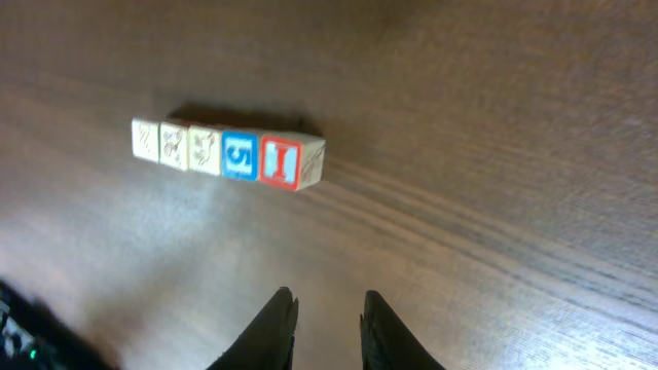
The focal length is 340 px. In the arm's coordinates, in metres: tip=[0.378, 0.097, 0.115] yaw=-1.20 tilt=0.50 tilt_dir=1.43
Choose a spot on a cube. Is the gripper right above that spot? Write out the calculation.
Cube: at (291, 150)
Where the gripper would land: (413, 207)
Offset right in the image ~ -0.066 m
Offset up in the image ~ 0.034 m
Image right, in the arm's axes = (cos(yaw), sin(yaw)) = (cos(-1.20), sin(-1.20)) = (0.362, -0.932)
Image up, in the arm's axes = (-sin(yaw), cos(yaw)) = (0.932, 0.362)
Move = offset right * image right + offset up * image up = -0.066 * (0.362, -0.932) + 0.034 * (0.932, 0.362) = (0.008, 0.074) m
New position = tip + move = (0.378, 0.097) + (0.008, 0.074) = (0.386, 0.171) m
Distance to move = sqrt(0.008**2 + 0.074**2) = 0.074 m
Lined up (within 0.02 m)? 0.074 >= 0.02, so no
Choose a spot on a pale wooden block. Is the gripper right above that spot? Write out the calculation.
Pale wooden block: at (145, 127)
Where the gripper would land: (413, 207)
Offset right in the image ~ -0.198 m
Offset up in the image ~ 0.046 m
Image right, in the arm's axes = (cos(yaw), sin(yaw)) = (cos(-1.20), sin(-1.20)) = (0.362, -0.932)
Image up, in the arm's axes = (-sin(yaw), cos(yaw)) = (0.932, 0.362)
Move = offset right * image right + offset up * image up = -0.198 * (0.362, -0.932) + 0.046 * (0.932, 0.362) = (-0.029, 0.201) m
New position = tip + move = (0.378, 0.097) + (-0.029, 0.201) = (0.349, 0.298) m
Distance to move = sqrt((-0.029)**2 + 0.201**2) = 0.203 m
Lined up (within 0.02 m)? 0.203 >= 0.02, so no
